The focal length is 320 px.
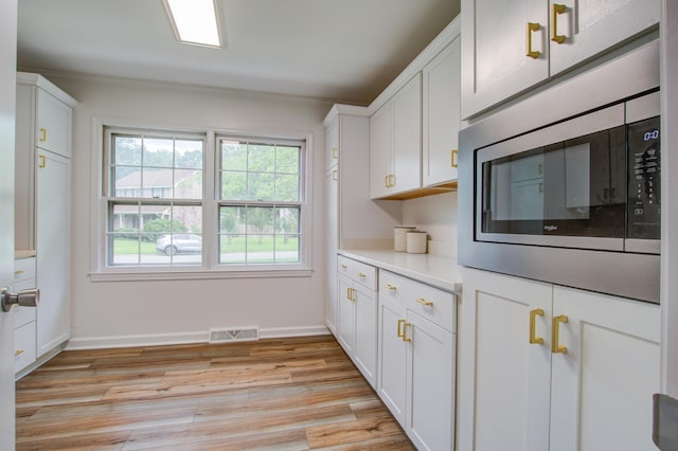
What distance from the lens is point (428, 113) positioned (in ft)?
6.32

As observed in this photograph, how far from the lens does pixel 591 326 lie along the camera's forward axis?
765 mm

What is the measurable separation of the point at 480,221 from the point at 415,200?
172cm

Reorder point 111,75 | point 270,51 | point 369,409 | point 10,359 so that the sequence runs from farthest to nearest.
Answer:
1. point 111,75
2. point 270,51
3. point 369,409
4. point 10,359

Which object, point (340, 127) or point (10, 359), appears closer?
point (10, 359)

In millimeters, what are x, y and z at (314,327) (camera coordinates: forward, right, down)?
(3307, -258, 1061)

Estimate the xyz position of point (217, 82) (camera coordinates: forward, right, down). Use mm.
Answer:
(2945, -1121, -1327)

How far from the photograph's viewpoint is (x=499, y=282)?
3.39ft

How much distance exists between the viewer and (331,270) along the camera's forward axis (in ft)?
10.3

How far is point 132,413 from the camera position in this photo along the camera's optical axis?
193 centimetres

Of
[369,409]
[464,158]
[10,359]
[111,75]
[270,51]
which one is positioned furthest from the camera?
[111,75]

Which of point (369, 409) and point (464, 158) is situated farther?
point (369, 409)

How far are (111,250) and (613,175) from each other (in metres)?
3.62

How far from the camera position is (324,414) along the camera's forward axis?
192cm

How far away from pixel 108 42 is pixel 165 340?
8.25 ft

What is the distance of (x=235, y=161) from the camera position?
3.25 metres

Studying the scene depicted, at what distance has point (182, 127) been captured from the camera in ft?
9.98

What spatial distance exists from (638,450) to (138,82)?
3802mm

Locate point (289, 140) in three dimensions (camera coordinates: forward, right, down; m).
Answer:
(3.37, -0.52, -0.90)

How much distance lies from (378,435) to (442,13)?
8.17 ft

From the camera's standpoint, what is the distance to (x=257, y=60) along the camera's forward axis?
256 cm

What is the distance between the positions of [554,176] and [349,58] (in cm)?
209
